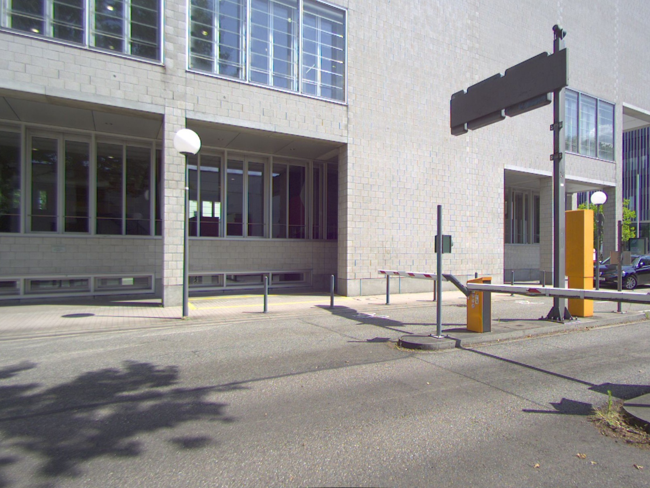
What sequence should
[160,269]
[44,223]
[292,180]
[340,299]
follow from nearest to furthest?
[160,269] → [340,299] → [44,223] → [292,180]

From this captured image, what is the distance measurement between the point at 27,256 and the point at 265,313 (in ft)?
23.2

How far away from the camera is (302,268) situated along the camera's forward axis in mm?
15153

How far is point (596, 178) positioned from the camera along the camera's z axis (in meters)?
19.6

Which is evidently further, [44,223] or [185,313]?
[44,223]

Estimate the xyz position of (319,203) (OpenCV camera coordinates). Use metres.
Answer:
(-0.18, -1.56, 15.90)

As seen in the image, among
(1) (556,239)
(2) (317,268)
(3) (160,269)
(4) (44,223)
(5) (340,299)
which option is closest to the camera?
(1) (556,239)

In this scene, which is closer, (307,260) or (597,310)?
(597,310)

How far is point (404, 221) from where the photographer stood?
45.8 ft

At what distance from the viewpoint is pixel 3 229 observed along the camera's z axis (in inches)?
452

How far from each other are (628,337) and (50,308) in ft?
39.8

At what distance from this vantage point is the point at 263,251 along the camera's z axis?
565 inches

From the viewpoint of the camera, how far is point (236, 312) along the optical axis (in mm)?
9389

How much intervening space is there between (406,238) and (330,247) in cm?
309

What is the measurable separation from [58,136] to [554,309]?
13701 mm

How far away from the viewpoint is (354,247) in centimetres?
1303

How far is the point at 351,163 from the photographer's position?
13.0m

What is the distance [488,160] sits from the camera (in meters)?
16.0

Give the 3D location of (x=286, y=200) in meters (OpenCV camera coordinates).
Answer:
(-1.68, -1.84, 17.89)

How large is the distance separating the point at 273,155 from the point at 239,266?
4169 millimetres

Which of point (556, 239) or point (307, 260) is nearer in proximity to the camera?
point (556, 239)

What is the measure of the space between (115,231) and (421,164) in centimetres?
1035

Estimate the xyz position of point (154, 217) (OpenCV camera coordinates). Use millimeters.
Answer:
(-5450, -823, 13176)
